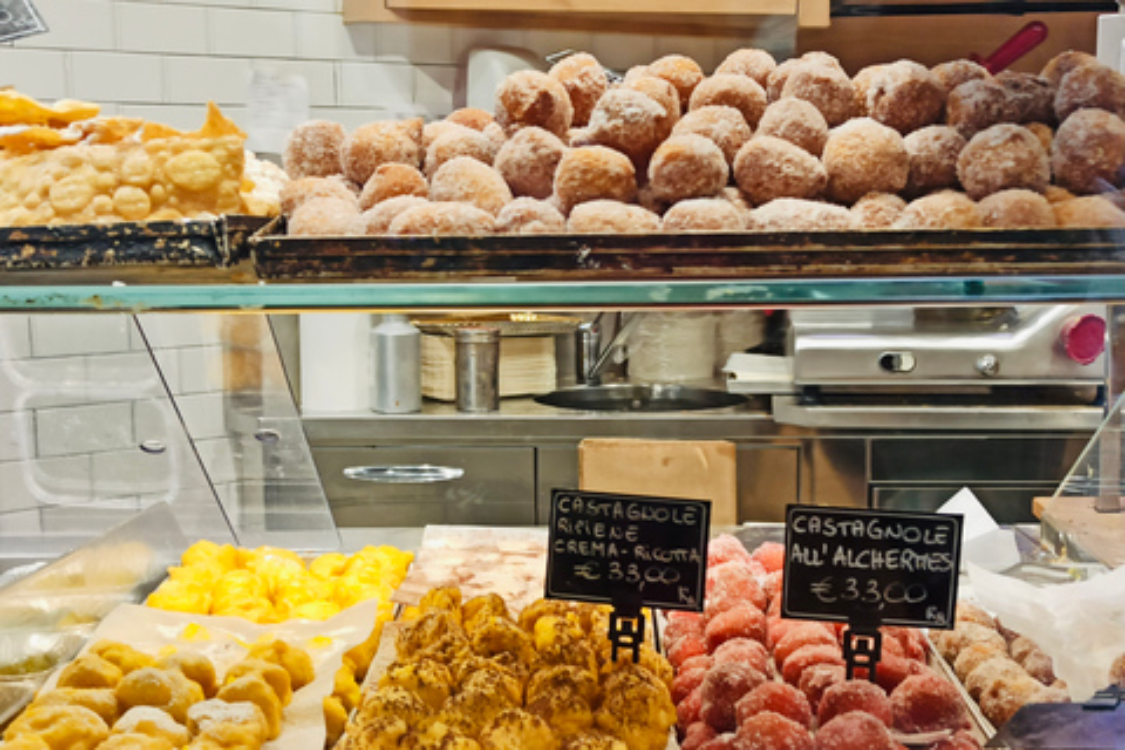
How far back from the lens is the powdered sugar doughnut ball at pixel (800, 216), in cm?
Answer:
102.1 centimeters.
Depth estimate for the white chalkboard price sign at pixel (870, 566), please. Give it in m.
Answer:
1.092 meters.
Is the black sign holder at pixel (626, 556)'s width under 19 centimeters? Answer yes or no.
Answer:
Yes.
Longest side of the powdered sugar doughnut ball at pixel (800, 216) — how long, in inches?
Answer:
2.5 inches.
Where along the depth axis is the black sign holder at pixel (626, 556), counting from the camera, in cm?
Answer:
112.5 centimeters.
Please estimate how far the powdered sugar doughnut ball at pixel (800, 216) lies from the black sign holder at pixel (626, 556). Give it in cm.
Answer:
26.8 centimeters.
